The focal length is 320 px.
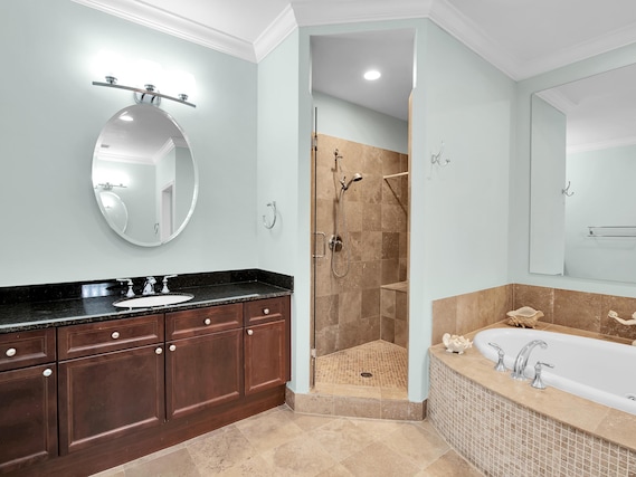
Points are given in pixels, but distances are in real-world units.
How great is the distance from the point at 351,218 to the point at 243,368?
5.88ft

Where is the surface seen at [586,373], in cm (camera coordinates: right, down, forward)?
(187, 94, 223)

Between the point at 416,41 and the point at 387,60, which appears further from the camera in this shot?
the point at 387,60

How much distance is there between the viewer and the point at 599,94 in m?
2.51

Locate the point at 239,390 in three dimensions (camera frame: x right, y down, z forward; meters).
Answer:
(-0.52, 1.01, 2.15)

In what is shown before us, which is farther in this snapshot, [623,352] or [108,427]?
[623,352]

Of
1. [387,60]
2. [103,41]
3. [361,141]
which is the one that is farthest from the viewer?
[361,141]

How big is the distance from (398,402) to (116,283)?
2056 mm

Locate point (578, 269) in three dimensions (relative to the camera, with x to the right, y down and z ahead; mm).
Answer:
(2127, 255, 2608)

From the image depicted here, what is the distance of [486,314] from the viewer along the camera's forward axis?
106 inches

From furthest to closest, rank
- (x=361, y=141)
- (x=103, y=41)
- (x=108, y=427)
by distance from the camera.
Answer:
(x=361, y=141), (x=103, y=41), (x=108, y=427)

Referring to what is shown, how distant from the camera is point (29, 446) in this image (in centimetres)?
152

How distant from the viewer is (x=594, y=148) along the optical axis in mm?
2564

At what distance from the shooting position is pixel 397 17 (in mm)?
2118

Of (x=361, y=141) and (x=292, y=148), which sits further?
(x=361, y=141)

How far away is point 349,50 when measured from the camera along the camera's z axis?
7.87 ft

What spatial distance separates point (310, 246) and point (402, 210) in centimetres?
182

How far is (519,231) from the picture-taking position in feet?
9.49

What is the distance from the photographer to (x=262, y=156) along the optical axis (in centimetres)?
265

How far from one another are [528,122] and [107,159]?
3.37 m

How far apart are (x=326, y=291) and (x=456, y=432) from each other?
1607 millimetres

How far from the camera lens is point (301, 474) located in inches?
67.6

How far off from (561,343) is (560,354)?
80mm
